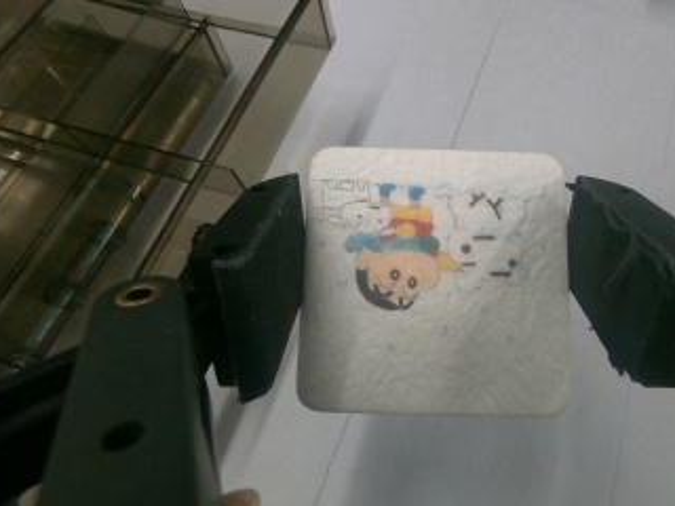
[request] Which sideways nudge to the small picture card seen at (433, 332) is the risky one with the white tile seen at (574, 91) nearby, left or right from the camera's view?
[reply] right
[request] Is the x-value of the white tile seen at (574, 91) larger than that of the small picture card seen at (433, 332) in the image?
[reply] yes
